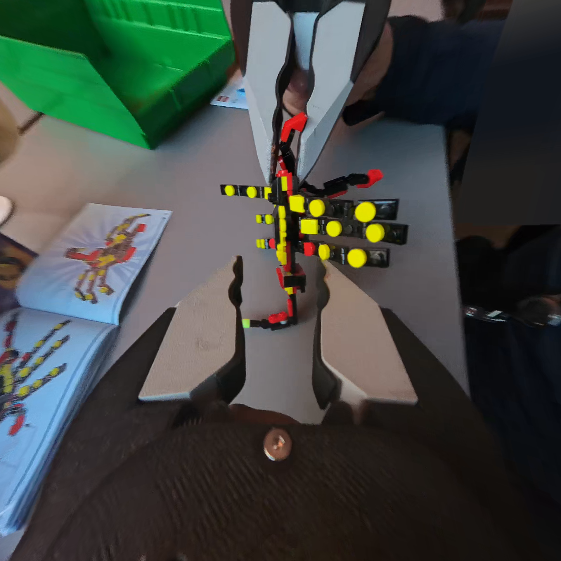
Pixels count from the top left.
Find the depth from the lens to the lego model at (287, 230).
about 0.148m
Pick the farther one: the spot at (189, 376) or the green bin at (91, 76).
the green bin at (91, 76)
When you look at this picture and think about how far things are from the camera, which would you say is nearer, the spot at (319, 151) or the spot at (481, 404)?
the spot at (319, 151)
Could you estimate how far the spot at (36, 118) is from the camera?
about 0.364m
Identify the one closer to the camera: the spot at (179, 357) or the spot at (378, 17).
the spot at (179, 357)
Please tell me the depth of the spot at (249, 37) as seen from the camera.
about 0.141m
